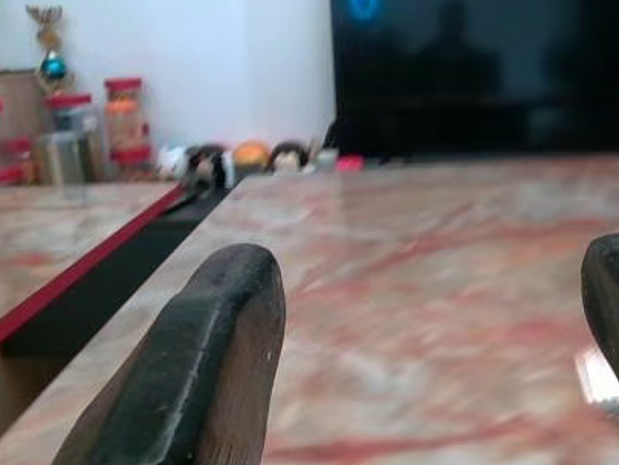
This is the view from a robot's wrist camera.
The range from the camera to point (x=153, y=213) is 896 mm.
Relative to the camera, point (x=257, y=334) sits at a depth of 86 mm.
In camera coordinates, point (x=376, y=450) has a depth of 322 mm.
